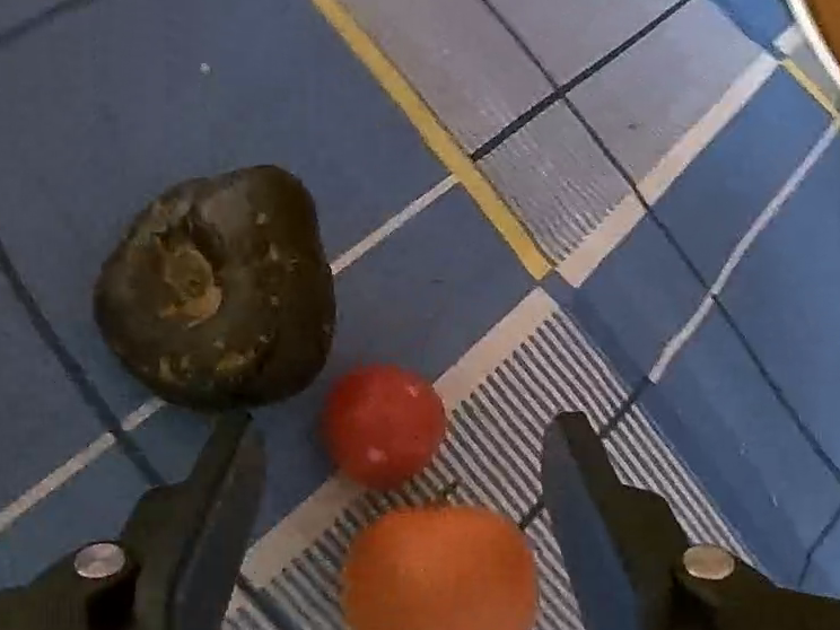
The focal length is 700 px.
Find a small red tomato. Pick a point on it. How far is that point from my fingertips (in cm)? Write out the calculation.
Where the fingertips would meet: pixel (406, 432), depth ≈ 12.9 cm
Small red tomato: pixel (382, 419), depth ≈ 13.3 cm
Forward = object depth - fingertip depth = 13.3 - 12.9 = 0.4 cm
Right of the fingertips ≈ -0.5 cm
Down from the fingertips ≈ -0.2 cm
Distance = √(forward² + right² + down²) = √(0.4² + (-0.5)² + (-0.2)²) = 0.7 cm
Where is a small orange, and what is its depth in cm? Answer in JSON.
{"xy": [438, 587], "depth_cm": 11.1}
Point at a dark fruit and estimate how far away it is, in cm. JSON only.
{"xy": [219, 287], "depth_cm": 12.2}
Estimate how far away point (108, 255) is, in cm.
14.1
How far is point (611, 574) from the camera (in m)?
0.078
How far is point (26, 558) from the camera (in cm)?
11.2
